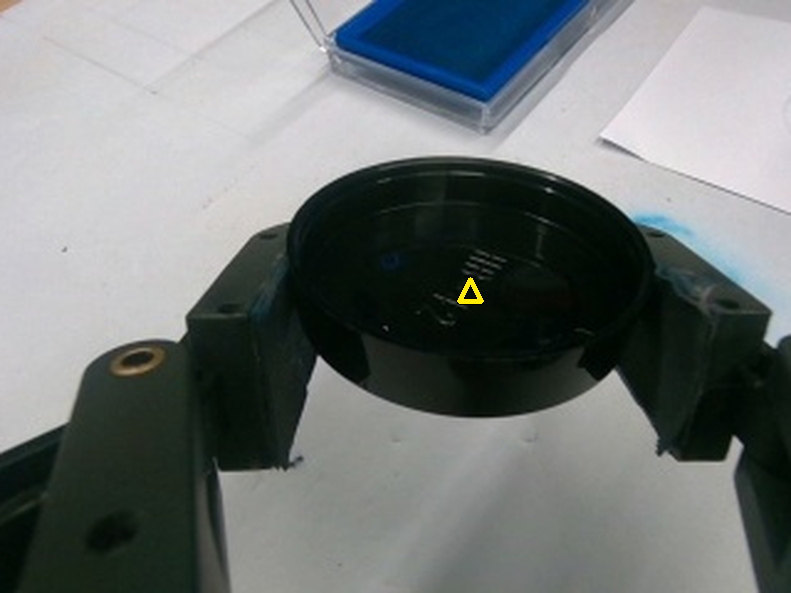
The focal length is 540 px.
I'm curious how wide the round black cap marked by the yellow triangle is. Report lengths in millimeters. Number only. 55
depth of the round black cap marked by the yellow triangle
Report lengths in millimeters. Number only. 96
